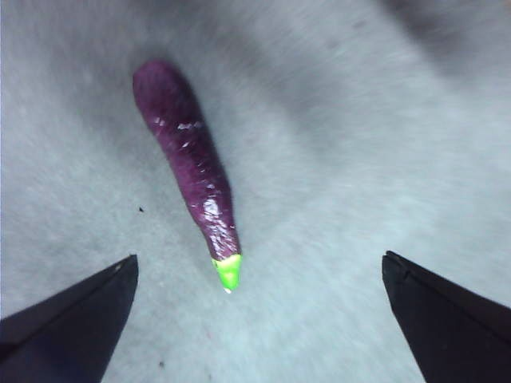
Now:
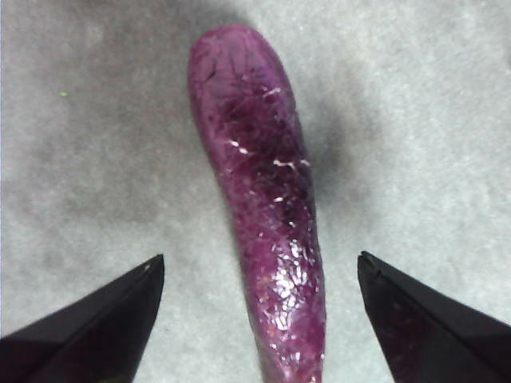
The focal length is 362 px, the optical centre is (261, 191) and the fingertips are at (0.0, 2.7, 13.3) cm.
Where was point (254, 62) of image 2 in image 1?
[161, 78]
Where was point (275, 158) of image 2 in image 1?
[179, 124]
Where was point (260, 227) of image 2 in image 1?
[180, 159]
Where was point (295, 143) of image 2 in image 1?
[189, 115]
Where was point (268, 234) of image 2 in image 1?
[184, 162]
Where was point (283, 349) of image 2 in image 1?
[209, 222]
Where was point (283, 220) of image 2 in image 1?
[191, 154]
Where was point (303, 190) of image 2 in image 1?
[199, 137]
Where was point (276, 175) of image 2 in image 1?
[181, 133]
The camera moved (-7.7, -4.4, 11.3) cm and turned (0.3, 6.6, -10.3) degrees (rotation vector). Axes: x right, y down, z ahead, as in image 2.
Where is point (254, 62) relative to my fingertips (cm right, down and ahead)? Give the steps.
Same point in image 1: (161, 78)
Lens distortion: small
With the camera's turn undone = (161, 78) rotated by (-0.3, -6.6, 10.3) degrees = (138, 56)
Disparity in x = 138 - 254 = -116 px
Pixels from centre = 138 - 261 = -123 px
Depth = (focal length * move right - pixels from centre * move ahead) / disparity = (362 * (-7.7) - (-123) * 11.3) / (-116) = (-2787.4 - (-1389.9)) / (-116) = -1397.5 / (-116) = 12.0 cm
Right of the camera = (x - centre x) * depth / focal length = (254 - 261) * 12.0 / 362 = -0.2 cm
Down from the camera = (y - centre y) * depth / focal length = (62 - 191) * 12.0 / 362 = -4.3 cm
From the fingertips = (right, down, depth) - fingertips = (-0.2, -4.3, 12.0) - (0.0, 2.7, 13.3) = (-0.2, -7.0, -1.3) cm
If I closed now, would that point be between the fingertips? no
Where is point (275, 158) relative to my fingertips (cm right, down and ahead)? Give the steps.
Same point in image 1: (179, 124)
Lens distortion: small
With the camera's turn undone = (179, 124) rotated by (-0.3, -6.6, 10.3) degrees = (148, 106)
Disparity in x = 148 - 275 = -127 px
Pixels from centre = 148 - 261 = -113 px
Depth = (focal length * move right - pixels from centre * move ahead) / disparity = (362 * (-7.7) - (-113) * 11.3) / (-127) = (-2787.4 - (-1276.9)) / (-127) = -1510.5 / (-127) = 11.9 cm
Right of the camera = (x - centre x) * depth / focal length = (275 - 261) * 11.9 / 362 = 0.5 cm
Down from the camera = (y - centre y) * depth / focal length = (158 - 191) * 11.9 / 362 = -1.1 cm
From the fingertips = (right, down, depth) - fingertips = (0.5, -1.1, 11.9) - (0.0, 2.7, 13.3) = (0.5, -3.8, -1.4) cm
If I closed now, would that point be between the fingertips? no
